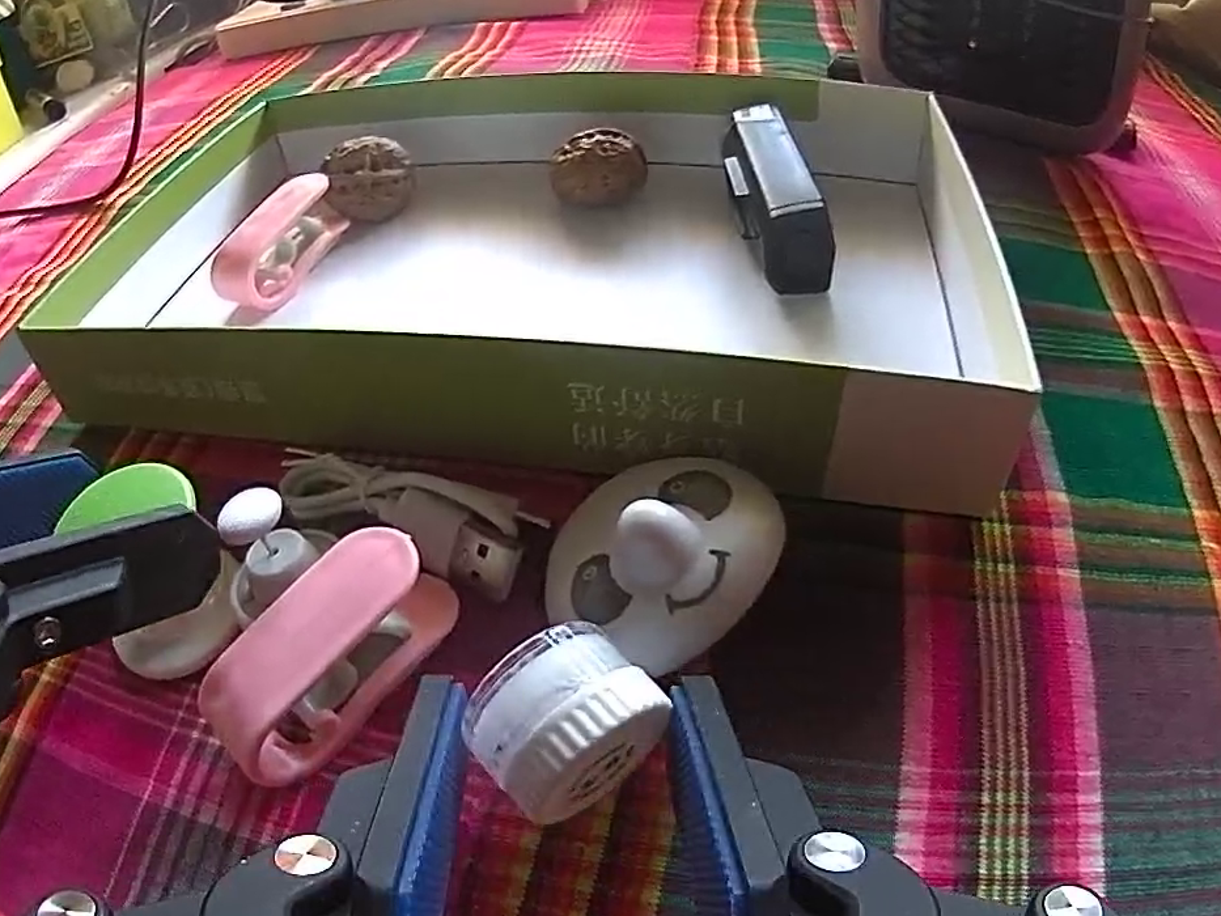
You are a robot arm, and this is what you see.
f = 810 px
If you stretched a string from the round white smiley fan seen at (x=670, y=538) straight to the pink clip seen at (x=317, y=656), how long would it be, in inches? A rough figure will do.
around 2 in
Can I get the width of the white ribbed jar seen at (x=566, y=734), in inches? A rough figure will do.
around 1 in
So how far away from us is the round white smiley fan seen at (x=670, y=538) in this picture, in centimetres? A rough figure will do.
around 13 cm
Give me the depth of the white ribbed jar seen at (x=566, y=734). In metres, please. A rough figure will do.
around 0.10 m
